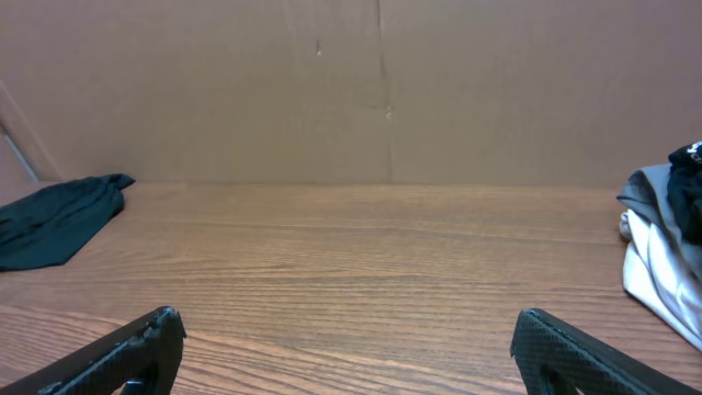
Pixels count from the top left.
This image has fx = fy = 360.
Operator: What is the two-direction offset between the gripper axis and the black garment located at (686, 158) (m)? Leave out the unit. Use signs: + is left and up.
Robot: (-0.326, -0.038)
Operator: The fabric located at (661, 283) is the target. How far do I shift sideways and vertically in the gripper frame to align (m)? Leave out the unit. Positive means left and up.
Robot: (-0.281, -0.132)
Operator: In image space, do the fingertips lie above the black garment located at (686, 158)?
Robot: no
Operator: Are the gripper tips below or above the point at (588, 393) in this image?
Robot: above
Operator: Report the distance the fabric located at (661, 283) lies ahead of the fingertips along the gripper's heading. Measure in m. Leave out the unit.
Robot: 0.186
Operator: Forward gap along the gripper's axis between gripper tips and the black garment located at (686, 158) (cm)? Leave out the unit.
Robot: 25.6
